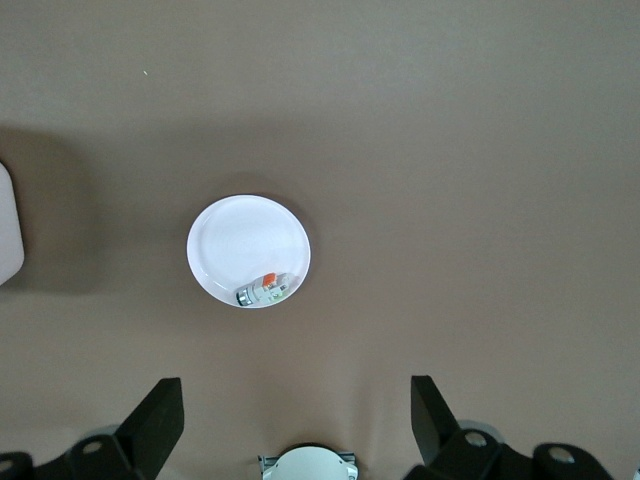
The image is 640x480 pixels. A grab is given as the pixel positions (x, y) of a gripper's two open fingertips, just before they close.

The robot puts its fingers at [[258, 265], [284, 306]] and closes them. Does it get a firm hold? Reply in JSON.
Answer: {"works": true}

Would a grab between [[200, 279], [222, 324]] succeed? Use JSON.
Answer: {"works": false, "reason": "finger_hits_object"}

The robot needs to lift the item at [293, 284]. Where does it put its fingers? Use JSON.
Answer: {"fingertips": [[254, 270], [273, 307]]}

